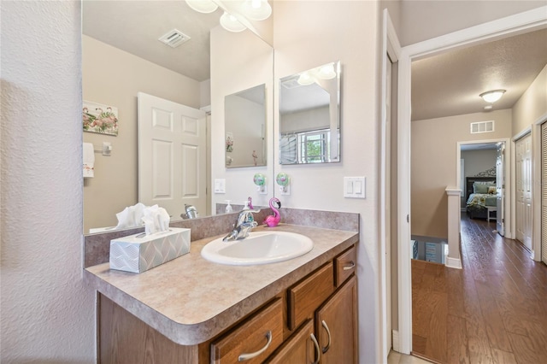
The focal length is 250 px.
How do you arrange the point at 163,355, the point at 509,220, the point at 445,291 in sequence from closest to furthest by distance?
the point at 163,355 < the point at 445,291 < the point at 509,220

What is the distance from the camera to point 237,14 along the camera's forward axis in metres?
1.44

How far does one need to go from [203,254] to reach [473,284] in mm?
3150

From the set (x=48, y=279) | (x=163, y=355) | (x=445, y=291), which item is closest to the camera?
(x=163, y=355)

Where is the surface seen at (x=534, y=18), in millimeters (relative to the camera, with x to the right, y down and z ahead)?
(1425, -893, 1342)

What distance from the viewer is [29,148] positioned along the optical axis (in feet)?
2.27

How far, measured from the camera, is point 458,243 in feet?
10.6

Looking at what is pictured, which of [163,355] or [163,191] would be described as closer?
[163,355]

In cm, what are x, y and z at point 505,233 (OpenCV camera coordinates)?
(462, 103, 489)

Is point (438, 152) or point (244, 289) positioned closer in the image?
point (244, 289)

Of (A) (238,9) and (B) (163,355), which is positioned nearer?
(B) (163,355)

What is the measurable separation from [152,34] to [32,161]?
70cm

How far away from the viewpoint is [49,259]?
2.36 ft

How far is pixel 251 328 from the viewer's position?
2.02ft

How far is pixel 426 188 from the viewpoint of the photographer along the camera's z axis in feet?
18.3

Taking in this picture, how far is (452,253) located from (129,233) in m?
3.81

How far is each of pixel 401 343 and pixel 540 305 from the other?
65.5 inches

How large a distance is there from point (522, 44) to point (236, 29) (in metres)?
3.06

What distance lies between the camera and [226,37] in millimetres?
1428

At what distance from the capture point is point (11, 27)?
0.66 m

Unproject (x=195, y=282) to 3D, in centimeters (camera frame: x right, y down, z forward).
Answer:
(-22, 28, 68)

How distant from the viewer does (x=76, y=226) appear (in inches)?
30.8

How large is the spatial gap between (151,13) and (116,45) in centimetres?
27
